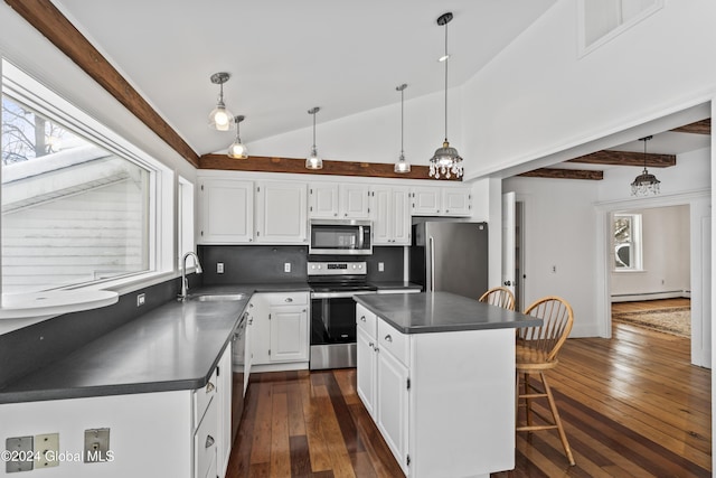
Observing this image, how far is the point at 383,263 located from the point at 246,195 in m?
1.85

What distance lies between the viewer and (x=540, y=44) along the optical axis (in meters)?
3.19

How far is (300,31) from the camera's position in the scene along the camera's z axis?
219 centimetres

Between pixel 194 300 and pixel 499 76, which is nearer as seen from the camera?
pixel 194 300

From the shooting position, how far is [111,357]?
1593 millimetres

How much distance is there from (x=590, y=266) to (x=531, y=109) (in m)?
3.32

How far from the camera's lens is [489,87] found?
4.04m

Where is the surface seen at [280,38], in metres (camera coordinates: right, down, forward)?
(-0.45, -1.16, 2.21)

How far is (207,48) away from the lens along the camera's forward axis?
2.09 metres

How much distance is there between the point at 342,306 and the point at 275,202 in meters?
1.37

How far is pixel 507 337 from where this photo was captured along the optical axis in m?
2.14

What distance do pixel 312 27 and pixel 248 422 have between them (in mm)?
2727

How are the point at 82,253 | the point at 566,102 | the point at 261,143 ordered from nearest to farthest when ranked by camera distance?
the point at 82,253, the point at 566,102, the point at 261,143

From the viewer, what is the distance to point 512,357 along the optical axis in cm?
216

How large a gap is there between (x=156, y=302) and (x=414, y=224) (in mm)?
2945

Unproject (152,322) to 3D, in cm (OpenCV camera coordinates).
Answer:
(-123, 50, 228)

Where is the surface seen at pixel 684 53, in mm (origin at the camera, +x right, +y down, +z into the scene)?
(1761, -1003, 2049)

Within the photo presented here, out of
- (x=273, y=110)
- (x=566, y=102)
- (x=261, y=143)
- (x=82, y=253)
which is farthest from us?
(x=261, y=143)

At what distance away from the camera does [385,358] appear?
2.45 m

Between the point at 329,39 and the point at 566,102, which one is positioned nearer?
the point at 329,39

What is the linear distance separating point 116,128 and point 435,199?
3.42 m

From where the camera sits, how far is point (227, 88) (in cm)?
267

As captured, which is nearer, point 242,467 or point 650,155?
point 242,467
